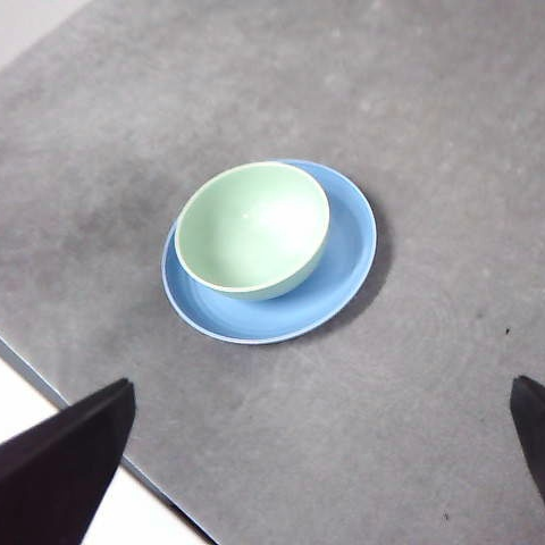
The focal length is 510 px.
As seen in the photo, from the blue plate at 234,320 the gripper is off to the right.
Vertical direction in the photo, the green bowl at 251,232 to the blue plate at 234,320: down.
